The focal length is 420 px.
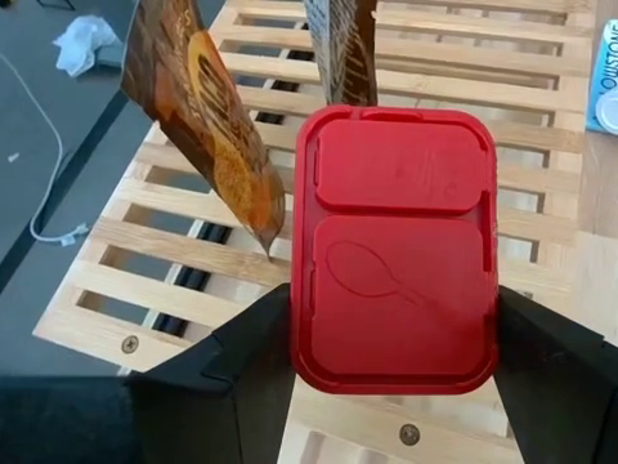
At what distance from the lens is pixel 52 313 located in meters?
0.230

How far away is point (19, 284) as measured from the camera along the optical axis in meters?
1.415

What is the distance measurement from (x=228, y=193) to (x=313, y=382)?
93mm

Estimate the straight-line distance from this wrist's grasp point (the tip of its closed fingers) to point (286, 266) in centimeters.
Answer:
10.8

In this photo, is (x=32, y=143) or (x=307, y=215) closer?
(x=307, y=215)

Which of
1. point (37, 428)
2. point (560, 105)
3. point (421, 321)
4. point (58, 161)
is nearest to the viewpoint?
point (37, 428)

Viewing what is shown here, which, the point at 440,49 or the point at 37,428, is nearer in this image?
the point at 37,428

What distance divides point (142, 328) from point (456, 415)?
15.3cm

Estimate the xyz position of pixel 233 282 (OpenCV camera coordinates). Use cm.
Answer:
(-3.9, 2.7, 22.6)

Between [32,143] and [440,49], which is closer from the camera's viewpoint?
[440,49]

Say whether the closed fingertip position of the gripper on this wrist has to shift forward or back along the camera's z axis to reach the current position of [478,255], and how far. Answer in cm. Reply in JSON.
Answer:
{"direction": "back", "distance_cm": 1.8}

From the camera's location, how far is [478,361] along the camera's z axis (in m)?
0.087

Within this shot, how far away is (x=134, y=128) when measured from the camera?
65.08 inches

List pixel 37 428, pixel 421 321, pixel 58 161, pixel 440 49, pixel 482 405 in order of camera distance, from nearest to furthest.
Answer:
pixel 37 428 → pixel 421 321 → pixel 482 405 → pixel 440 49 → pixel 58 161

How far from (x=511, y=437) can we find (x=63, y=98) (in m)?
2.068

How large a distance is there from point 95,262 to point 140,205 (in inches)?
1.58

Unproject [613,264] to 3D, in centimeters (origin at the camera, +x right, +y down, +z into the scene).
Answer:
(26.2, 2.8, 33.3)

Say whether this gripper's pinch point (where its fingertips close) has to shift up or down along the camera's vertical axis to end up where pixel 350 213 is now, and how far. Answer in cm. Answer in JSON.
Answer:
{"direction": "up", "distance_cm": 2.5}

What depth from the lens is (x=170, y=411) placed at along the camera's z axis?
0.046m

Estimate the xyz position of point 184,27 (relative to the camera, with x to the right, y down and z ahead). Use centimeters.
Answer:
(-4.4, -7.3, 15.3)

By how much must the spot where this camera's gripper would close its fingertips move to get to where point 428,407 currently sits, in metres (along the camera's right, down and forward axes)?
(0.030, 0.053, 0.062)

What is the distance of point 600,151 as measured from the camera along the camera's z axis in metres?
0.380

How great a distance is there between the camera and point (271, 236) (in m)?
0.208

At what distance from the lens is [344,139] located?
0.310 feet

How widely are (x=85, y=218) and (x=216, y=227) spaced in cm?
143.4

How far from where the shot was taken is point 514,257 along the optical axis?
0.189 meters

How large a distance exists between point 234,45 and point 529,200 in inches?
8.81
